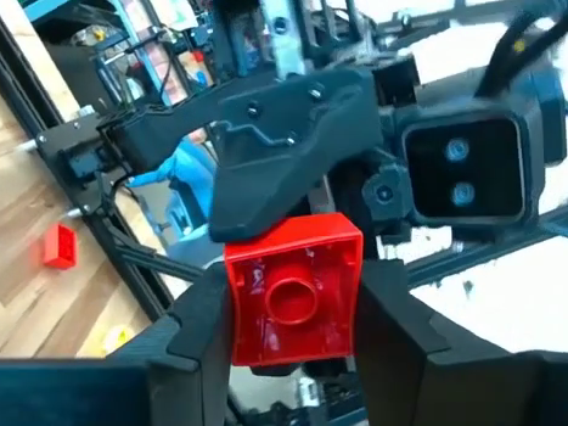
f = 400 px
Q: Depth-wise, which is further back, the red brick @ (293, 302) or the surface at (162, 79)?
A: the surface at (162, 79)
